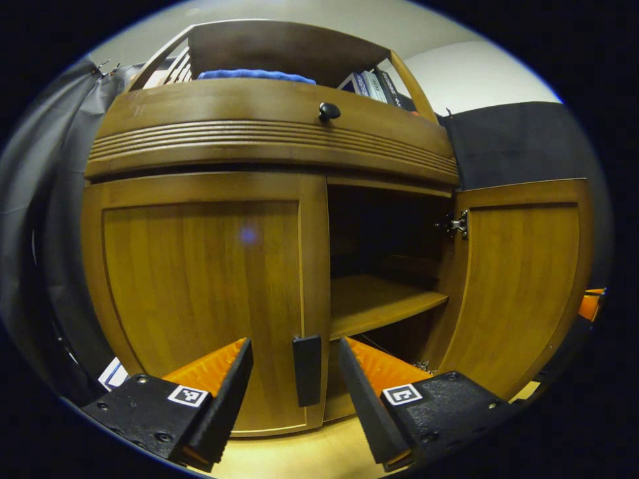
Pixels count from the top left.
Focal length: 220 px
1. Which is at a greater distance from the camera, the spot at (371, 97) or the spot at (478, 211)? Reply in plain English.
The spot at (371, 97) lies farther out.
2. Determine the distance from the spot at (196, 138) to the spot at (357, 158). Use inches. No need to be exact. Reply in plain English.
Roughly 7 inches in a straight line.
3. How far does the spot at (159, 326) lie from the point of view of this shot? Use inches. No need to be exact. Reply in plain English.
Looks like 6 inches.
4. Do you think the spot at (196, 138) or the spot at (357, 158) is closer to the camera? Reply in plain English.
The spot at (196, 138) is nearer the lens.
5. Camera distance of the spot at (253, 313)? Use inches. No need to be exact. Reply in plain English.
8 inches.
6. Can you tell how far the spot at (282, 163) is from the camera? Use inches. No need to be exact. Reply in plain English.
Maybe 8 inches.
